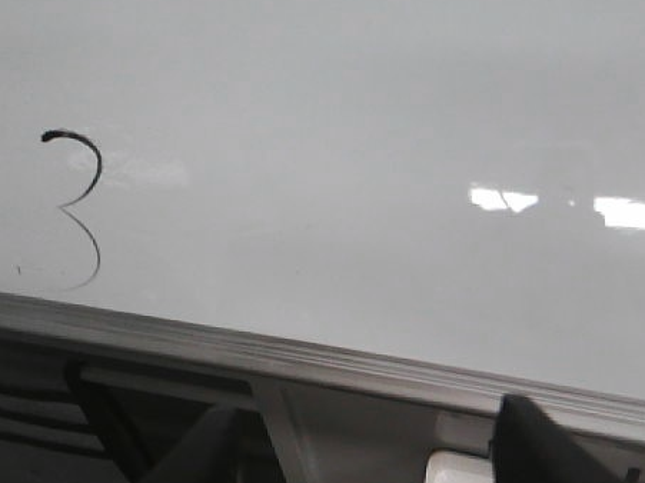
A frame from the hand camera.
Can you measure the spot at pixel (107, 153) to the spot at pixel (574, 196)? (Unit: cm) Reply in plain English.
As the crow flies, the spot at pixel (107, 153) to the spot at pixel (574, 196) is 21.8 cm.
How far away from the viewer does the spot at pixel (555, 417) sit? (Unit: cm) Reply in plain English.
The distance between the lens and the spot at pixel (555, 417) is 29.6 cm.
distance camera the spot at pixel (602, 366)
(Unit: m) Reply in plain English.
The z-distance from the camera to the spot at pixel (602, 366) is 0.291 m.
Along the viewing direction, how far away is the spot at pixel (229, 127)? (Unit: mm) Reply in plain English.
The camera is separated from the spot at pixel (229, 127) by 325 mm.
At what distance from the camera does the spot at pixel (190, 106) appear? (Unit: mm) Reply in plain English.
The distance between the lens and the spot at pixel (190, 106) is 329 mm.
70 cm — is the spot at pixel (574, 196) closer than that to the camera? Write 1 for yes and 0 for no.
1
